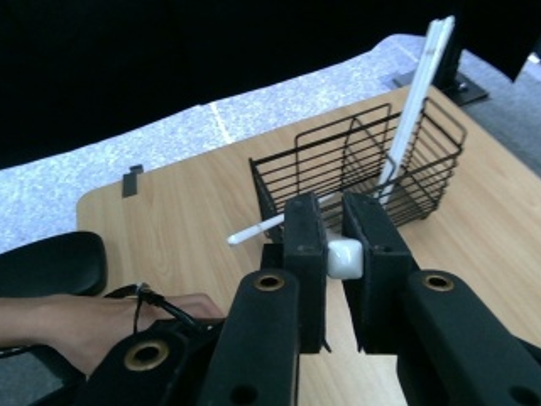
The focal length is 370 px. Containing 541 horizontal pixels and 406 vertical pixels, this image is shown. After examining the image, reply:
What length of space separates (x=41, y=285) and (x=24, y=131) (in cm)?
108.6

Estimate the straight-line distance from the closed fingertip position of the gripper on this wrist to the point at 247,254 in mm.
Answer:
353

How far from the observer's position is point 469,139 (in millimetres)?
534

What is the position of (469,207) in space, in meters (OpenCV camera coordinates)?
(0.260, 0.006, 0.460)

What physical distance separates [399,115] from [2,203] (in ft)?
5.330

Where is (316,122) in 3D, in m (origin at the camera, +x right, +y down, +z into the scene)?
(0.077, -0.131, 0.595)

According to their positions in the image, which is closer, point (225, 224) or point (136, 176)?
point (225, 224)

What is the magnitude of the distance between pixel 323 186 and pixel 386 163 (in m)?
0.118

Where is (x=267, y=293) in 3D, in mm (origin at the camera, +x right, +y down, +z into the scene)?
(0, 17, 67)

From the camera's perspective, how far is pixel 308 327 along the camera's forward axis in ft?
0.261

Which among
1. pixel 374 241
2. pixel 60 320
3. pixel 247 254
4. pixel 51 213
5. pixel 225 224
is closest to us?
pixel 374 241

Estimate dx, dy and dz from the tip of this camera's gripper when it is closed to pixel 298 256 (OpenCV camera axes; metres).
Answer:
(-0.011, 0.003, -0.034)

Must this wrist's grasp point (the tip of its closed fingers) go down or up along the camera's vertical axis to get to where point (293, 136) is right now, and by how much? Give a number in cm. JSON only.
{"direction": "up", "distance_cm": 11.5}

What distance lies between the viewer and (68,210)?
144.5cm

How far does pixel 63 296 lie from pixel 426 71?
0.413 metres

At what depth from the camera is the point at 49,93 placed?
1216 mm

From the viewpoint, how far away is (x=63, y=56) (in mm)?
1135

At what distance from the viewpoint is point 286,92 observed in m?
1.690

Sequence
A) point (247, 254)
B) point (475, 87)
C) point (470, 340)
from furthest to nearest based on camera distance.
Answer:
point (475, 87)
point (247, 254)
point (470, 340)

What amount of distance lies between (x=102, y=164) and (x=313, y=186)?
51.94 inches

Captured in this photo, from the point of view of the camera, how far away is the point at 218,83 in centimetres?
142.7

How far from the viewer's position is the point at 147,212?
521 mm

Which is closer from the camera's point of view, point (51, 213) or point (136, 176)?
point (136, 176)

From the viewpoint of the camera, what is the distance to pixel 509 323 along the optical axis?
1.193 ft

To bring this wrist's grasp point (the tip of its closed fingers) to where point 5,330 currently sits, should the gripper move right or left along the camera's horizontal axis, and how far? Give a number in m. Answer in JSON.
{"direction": "left", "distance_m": 0.233}

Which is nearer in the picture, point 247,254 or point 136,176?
point 247,254

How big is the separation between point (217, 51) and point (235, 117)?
0.358 meters
